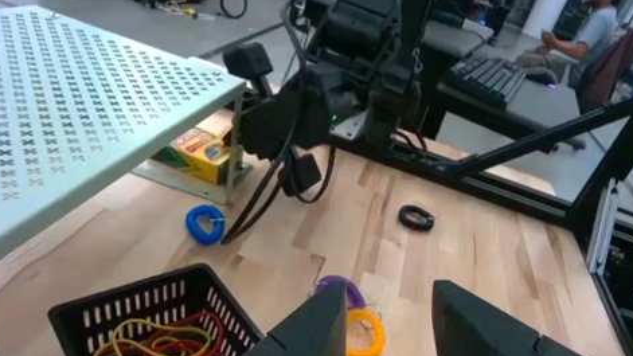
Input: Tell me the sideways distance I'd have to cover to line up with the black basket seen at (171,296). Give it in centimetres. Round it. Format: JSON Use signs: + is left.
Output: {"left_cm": 15}
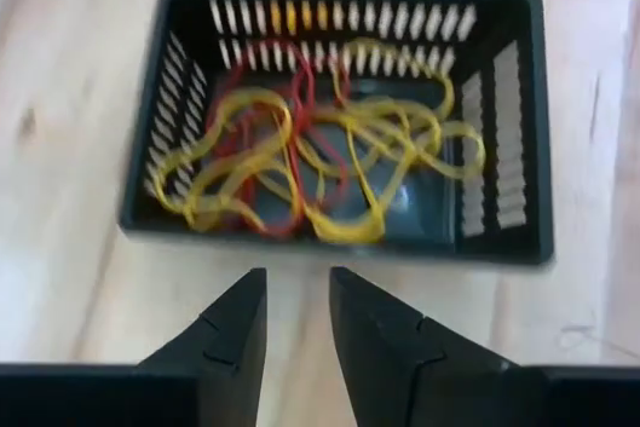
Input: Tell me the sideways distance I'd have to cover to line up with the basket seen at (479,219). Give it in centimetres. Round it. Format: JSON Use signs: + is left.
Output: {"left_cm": -8}
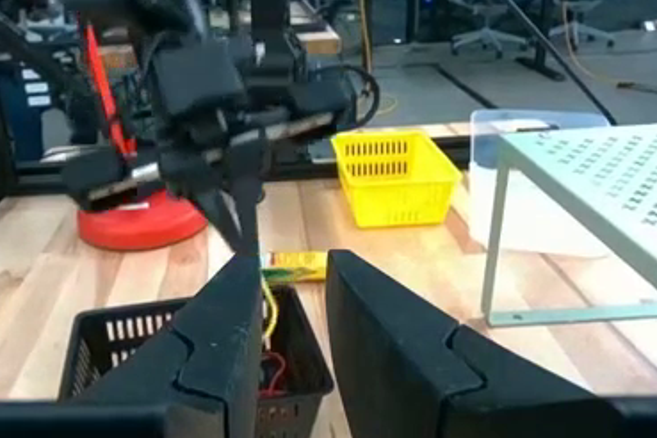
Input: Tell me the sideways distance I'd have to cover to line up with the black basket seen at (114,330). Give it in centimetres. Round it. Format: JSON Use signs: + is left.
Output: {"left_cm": 10}
